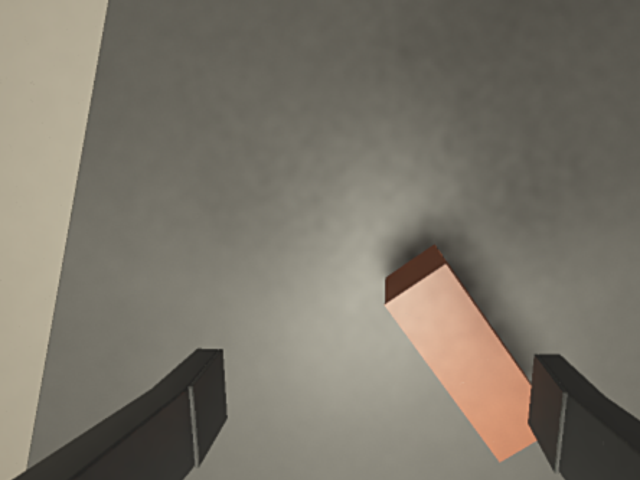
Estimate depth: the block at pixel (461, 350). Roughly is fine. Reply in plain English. The block at pixel (461, 350) sits about 17 cm away.
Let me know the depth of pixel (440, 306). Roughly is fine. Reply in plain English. Somewhere near 17 cm.
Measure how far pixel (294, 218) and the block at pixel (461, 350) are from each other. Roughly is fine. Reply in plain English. It's about 10 cm.
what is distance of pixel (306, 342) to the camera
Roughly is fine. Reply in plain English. Pixel (306, 342) sits about 22 cm away.
